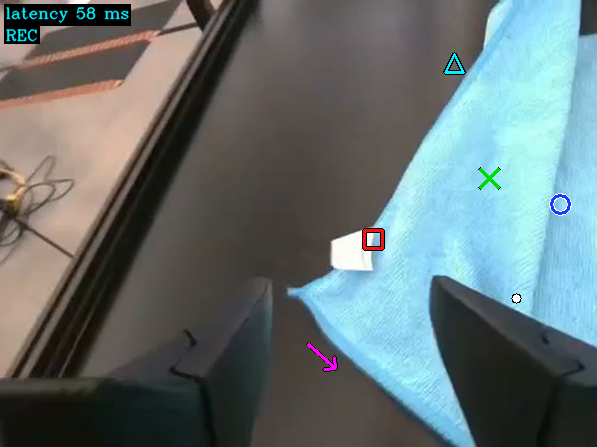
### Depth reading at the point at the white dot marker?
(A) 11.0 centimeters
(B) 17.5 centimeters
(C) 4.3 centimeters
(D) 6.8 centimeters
(B)

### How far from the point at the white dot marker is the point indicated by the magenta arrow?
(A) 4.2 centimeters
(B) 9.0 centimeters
(B)

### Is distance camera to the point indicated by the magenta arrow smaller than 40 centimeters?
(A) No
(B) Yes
(B)

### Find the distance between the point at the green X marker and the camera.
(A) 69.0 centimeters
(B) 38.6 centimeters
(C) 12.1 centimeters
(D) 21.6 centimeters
(D)

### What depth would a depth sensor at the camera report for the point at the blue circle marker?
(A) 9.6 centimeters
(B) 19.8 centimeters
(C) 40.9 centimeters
(B)

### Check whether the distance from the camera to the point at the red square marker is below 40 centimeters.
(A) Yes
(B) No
(A)

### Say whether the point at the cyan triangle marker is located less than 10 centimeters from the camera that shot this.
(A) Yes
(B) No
(B)

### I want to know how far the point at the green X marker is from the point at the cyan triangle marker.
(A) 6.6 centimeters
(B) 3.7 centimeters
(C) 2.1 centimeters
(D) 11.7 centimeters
(D)

